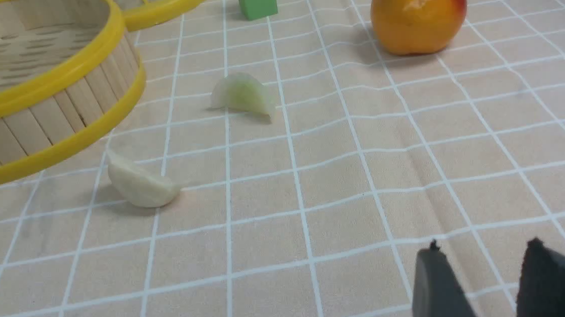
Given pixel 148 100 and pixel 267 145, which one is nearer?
pixel 267 145

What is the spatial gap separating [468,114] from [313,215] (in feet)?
0.48

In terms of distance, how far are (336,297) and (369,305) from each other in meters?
0.02

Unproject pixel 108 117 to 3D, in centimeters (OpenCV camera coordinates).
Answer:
(-14.3, -3.3, 38.6)

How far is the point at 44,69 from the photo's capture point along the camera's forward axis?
430 millimetres

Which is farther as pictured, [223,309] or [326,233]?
[326,233]

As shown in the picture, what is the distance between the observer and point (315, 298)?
9.55 inches

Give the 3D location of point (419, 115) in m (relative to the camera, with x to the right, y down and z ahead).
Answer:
(0.104, -0.033, 0.344)

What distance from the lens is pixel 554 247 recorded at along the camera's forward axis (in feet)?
0.79

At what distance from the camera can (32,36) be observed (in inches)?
19.01

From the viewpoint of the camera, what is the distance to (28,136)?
34.6 centimetres

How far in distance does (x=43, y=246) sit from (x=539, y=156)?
1.080ft

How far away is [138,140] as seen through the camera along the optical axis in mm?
374

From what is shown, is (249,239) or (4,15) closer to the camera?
(249,239)

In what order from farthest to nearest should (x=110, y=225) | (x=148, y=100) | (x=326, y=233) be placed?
(x=148, y=100) → (x=110, y=225) → (x=326, y=233)

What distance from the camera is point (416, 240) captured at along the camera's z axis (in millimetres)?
259

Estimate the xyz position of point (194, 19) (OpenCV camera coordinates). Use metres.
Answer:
(-0.099, -0.158, 0.530)

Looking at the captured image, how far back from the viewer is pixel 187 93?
41.7 cm

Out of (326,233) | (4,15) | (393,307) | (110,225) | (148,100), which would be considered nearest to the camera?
(393,307)

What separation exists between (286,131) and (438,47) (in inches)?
6.23

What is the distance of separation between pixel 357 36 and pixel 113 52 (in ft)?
0.73

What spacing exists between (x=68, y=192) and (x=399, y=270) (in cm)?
24.1

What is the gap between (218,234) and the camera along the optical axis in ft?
0.94
